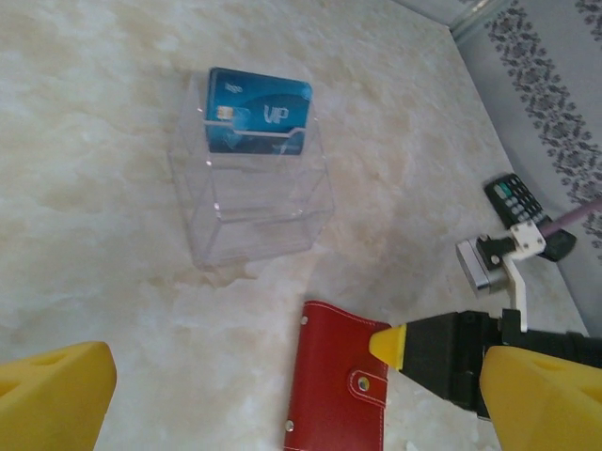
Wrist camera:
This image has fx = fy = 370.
Operator: You're looking through the wrist camera. How would you move to aim straight at the blue credit card located at (256, 113) in cm? Return JSON. Use signs: + is left and up.
Robot: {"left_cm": 3.1, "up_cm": 2.9}
Operator: Check whether the red card holder located at (340, 382) lies right of the TCP. Return JSON.
Robot: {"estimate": true}
Operator: How much farther forward along the gripper's axis is the red card holder located at (340, 382) than the fingertips in cm? Return JSON.
Robot: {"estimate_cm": 12.2}
Operator: The red card holder located at (340, 382): does the gripper go up or down in its camera picture to point straight at it? Return JSON.
Robot: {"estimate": "down"}
